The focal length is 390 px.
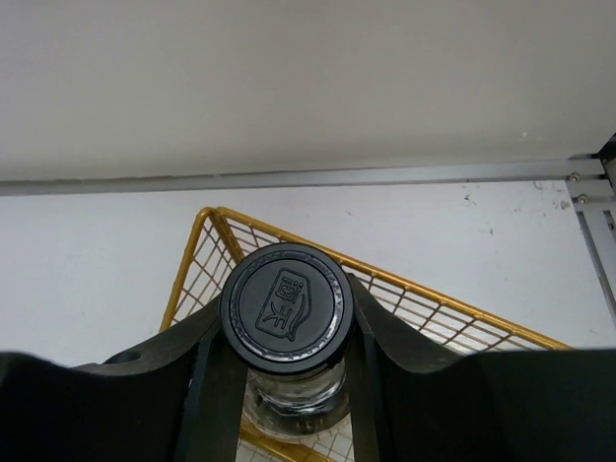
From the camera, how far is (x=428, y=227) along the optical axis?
417 mm

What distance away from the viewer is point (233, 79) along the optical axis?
359 mm

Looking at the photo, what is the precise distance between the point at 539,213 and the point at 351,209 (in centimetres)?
20.4

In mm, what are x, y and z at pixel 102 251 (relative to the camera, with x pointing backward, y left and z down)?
(-424, 224, 23)

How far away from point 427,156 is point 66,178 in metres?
0.445

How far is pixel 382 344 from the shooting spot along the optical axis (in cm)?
8.1

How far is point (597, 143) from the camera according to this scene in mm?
441

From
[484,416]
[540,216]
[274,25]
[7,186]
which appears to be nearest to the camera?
[484,416]

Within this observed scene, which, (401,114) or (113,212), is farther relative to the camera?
(113,212)

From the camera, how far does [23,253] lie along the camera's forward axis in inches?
16.84

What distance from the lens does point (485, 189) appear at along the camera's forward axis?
1.424 ft

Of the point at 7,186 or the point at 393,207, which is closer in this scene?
the point at 393,207

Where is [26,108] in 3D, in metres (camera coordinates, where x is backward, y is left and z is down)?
(-0.388, 0.281, -0.122)

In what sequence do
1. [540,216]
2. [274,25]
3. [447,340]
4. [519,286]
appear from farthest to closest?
[540,216]
[519,286]
[447,340]
[274,25]

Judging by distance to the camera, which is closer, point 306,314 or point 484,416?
point 484,416

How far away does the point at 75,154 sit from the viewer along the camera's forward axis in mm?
450

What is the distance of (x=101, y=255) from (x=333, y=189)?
265 millimetres

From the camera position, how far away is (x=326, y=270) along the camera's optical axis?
0.095 m

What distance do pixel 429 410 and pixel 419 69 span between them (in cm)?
35.7

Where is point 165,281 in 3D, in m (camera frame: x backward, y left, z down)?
(-0.404, 0.148, 0.052)

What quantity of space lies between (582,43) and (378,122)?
0.186m

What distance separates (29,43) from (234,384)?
1.202 feet

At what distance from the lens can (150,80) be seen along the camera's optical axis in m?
0.360
